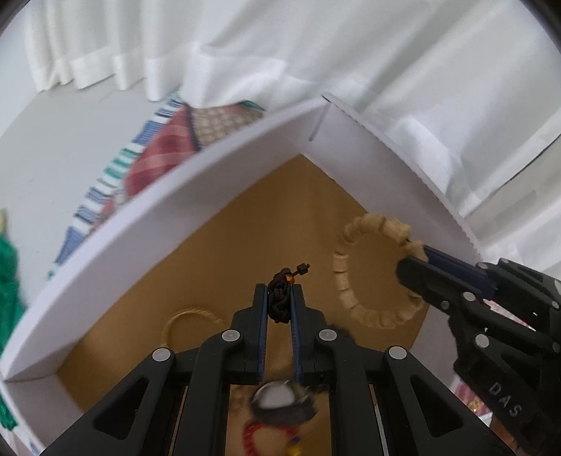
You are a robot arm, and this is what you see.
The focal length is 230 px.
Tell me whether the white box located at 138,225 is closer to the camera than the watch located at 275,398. yes
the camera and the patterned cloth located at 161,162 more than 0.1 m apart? yes
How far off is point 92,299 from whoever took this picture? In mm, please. 132 mm
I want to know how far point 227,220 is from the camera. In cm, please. 24.0 cm
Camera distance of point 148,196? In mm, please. 134 mm
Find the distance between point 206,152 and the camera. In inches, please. 6.2 in
